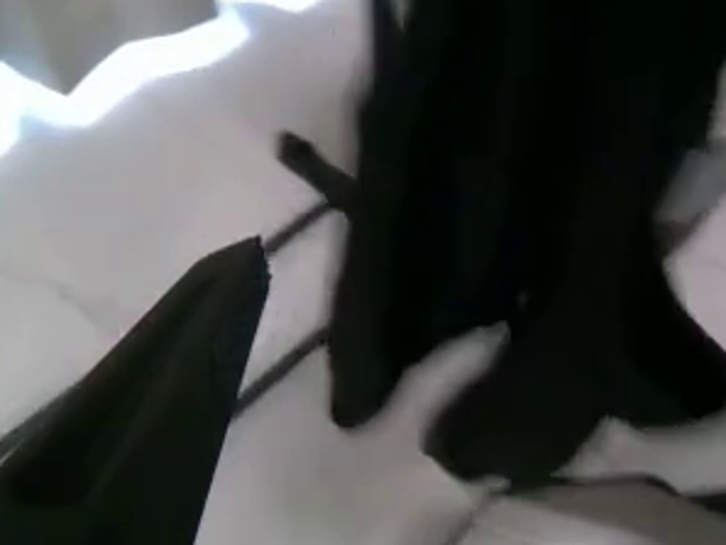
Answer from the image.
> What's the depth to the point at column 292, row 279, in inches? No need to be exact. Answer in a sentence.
The point at column 292, row 279 sits 43 inches from the camera.
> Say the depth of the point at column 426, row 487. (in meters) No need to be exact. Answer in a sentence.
The camera sees the point at column 426, row 487 at a depth of 0.94 meters.
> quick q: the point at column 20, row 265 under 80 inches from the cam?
Yes.
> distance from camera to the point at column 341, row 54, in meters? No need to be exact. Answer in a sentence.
In this image, the depth of the point at column 341, row 54 is roughly 1.30 meters.
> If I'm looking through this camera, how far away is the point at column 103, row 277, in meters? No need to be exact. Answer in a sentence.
The point at column 103, row 277 is at a depth of 1.10 meters.
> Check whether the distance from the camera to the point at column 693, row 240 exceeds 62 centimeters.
Yes.
